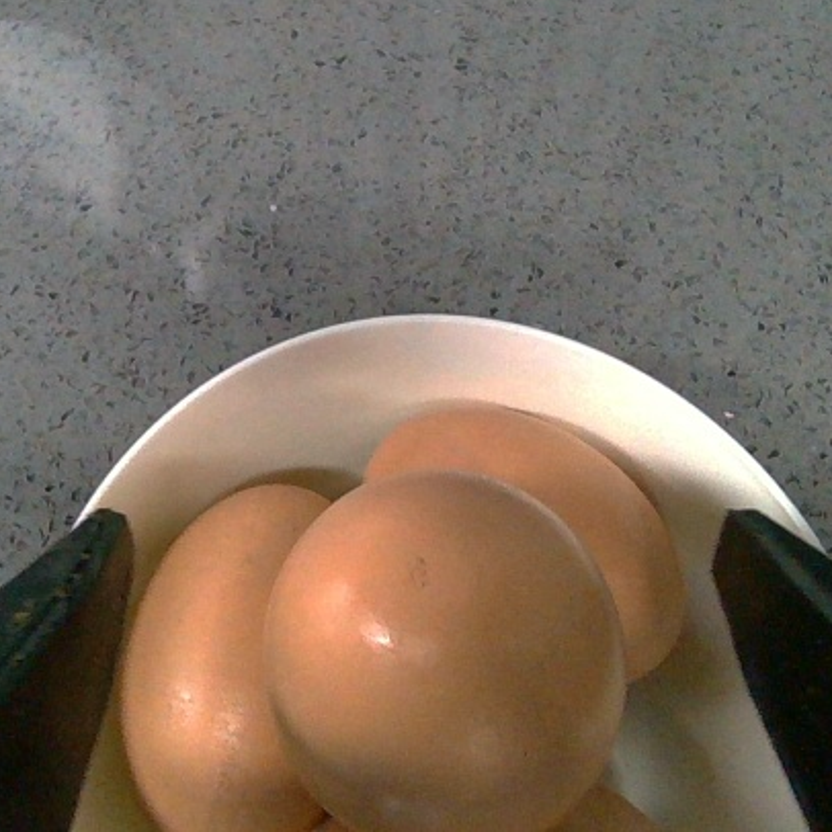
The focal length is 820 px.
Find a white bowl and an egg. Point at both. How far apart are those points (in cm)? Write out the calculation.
White bowl: at (304, 410), depth ≈ 13.7 cm
Egg: at (445, 667), depth ≈ 7.7 cm
Gap across the image ≈ 2.6 cm
Depth gap = 13.7 - 7.7 = 6.0 cm
Total distance = √(gap across the image² + depth gap²) = √(2.6² + 6.0²) = 6.5 cm
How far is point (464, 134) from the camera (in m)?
0.222
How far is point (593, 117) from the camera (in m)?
0.224
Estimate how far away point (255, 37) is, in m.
0.245
